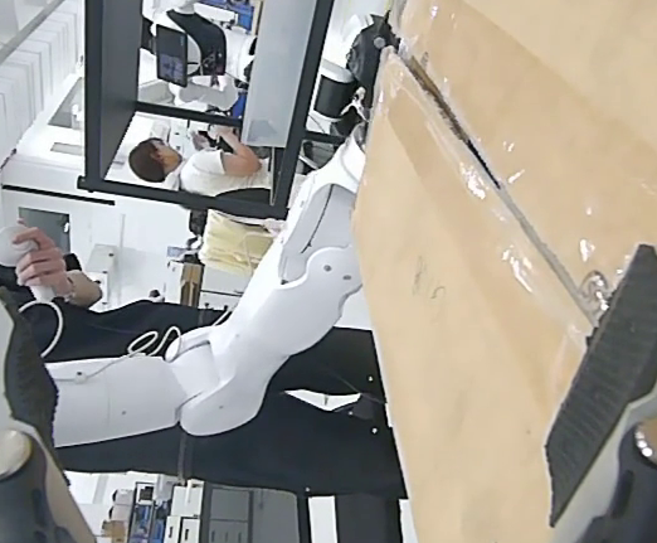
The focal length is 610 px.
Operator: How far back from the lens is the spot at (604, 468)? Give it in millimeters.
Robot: 77
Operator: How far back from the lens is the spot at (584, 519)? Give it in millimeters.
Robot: 76
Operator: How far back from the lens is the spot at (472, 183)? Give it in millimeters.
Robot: 197
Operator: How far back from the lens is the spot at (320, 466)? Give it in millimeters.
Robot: 1052
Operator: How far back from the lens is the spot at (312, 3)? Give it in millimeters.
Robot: 873
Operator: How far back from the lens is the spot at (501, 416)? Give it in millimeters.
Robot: 172
